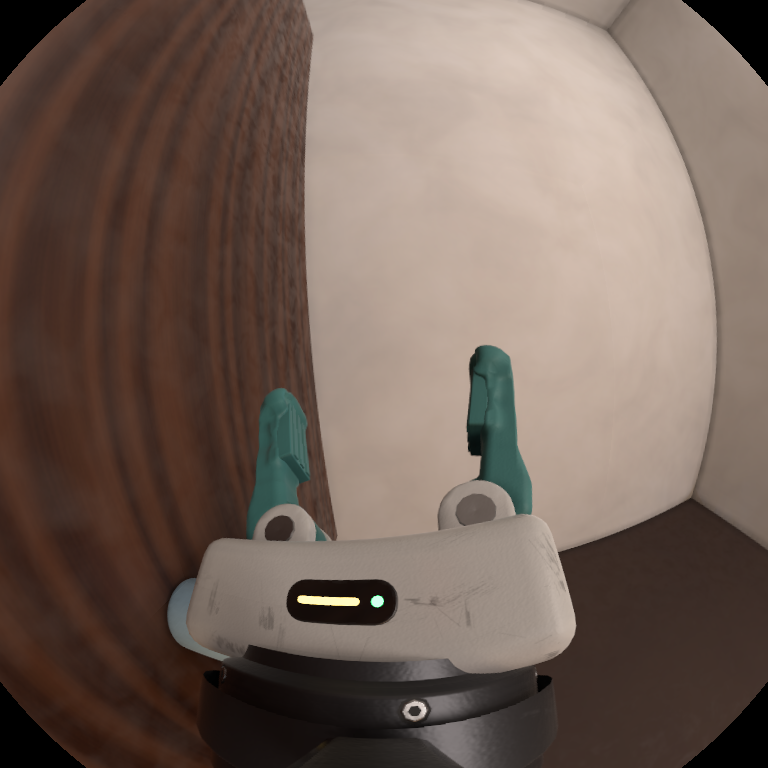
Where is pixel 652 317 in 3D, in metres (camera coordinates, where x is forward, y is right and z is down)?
(0.672, 0.902, -0.223)

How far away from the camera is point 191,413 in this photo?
215 mm

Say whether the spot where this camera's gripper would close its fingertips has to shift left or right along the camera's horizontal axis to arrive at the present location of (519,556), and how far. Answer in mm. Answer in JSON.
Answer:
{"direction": "right", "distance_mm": 22}

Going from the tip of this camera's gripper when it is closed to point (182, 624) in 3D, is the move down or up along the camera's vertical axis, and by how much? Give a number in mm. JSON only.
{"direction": "down", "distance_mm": 168}

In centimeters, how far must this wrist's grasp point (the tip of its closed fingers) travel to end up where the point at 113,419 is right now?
17.1

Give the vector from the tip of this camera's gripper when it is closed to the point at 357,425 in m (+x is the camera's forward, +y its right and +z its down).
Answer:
(0.629, -0.068, 0.106)

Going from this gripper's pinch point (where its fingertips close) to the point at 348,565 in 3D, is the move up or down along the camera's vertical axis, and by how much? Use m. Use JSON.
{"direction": "down", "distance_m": 0.029}

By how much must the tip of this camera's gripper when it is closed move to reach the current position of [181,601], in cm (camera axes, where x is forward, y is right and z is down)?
(1.0, -14.5, 15.6)

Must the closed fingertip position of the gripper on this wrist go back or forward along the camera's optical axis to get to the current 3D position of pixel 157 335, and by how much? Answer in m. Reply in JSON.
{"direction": "forward", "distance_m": 0.051}

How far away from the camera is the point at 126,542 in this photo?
0.12m

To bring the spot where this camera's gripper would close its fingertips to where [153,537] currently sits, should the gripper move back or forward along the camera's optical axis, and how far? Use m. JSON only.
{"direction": "forward", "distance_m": 0.019}

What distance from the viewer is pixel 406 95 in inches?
23.14

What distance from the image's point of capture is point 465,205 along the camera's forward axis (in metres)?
0.65

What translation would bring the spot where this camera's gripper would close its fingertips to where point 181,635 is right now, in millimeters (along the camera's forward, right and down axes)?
(-6, -144, 178)

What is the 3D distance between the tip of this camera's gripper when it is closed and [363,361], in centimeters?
60.7

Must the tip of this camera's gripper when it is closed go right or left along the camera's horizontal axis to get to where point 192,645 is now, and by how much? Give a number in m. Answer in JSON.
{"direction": "left", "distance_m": 0.136}

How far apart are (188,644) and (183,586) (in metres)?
0.05

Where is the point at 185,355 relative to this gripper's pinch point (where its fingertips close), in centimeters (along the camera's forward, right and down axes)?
(8.7, -16.9, -2.6)
